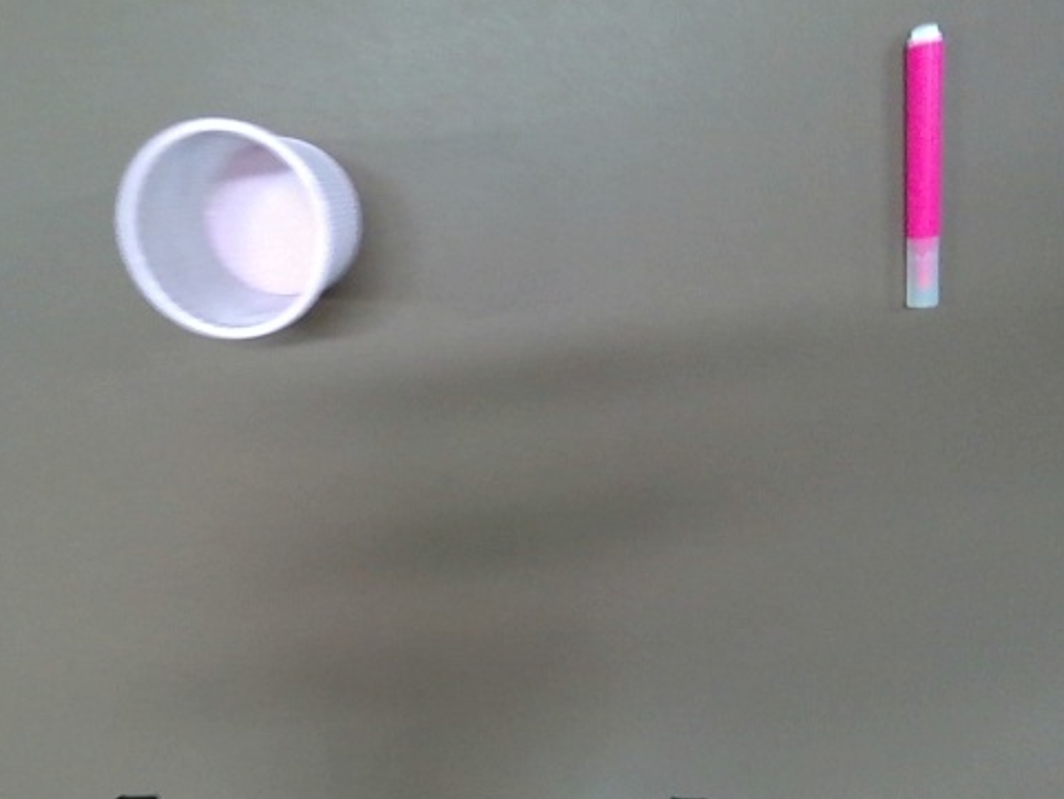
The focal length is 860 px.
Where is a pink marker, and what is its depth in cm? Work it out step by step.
Pixel: (923, 43)
Endpoints: (924, 25), (924, 306)
Span in the image = 306 - 25 = 281 px
True span ≈ 12.9 cm
Depth = focal length * true span / span in the image = 860 * 12.9 / 281 = 39.5 cm
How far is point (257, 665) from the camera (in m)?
0.54
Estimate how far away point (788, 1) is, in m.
0.39
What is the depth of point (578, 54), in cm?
40.0
